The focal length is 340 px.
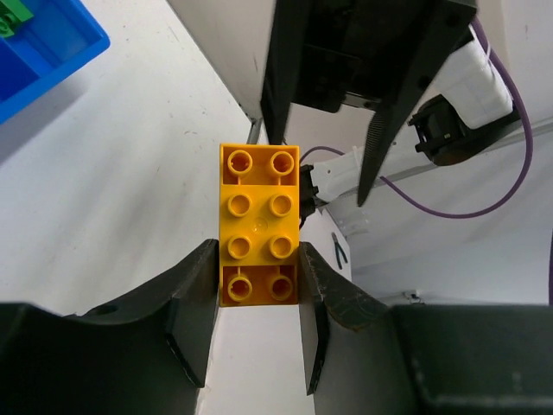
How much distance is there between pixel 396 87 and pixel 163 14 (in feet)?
1.89

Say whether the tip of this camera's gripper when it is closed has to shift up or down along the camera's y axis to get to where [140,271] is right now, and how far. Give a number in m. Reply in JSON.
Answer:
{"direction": "down", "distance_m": 0.056}

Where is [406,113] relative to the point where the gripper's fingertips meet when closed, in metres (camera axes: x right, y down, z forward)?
(0.087, -0.075, 0.053)

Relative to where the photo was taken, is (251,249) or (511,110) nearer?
(251,249)

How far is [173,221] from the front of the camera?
0.48 meters

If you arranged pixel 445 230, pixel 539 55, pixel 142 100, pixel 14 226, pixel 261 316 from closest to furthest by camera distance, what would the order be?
1. pixel 14 226
2. pixel 142 100
3. pixel 261 316
4. pixel 539 55
5. pixel 445 230

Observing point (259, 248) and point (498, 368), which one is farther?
point (259, 248)

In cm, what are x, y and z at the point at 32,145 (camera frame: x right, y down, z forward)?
(-23.9, -6.5, 33.7)

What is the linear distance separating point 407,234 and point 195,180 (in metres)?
0.96

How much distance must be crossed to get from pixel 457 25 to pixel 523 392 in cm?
20.2

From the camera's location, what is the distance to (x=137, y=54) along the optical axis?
0.52 m

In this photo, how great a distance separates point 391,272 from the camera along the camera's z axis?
238.6 centimetres

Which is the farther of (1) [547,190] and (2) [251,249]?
(1) [547,190]

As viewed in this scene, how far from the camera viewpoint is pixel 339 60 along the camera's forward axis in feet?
0.71

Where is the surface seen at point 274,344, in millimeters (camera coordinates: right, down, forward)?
(8, 241, 610)

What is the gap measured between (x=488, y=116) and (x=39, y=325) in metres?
0.51

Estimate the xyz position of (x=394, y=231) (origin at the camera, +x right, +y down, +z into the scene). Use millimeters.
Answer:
(462, 76, 1256)

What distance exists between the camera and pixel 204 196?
1.852ft

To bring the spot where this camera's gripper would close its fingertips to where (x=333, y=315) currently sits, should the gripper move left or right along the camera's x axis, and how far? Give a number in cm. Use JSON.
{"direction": "right", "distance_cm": 1.8}

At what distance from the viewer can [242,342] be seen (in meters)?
0.53

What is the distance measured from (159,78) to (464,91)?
0.45m

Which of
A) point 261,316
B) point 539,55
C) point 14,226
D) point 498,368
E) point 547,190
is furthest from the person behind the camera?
point 547,190

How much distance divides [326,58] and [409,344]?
21.4 cm

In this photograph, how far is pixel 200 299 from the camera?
10.7 cm

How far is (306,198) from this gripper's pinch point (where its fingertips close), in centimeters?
47.7

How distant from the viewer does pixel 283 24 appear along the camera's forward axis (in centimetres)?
18.7

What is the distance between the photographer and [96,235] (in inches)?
14.56
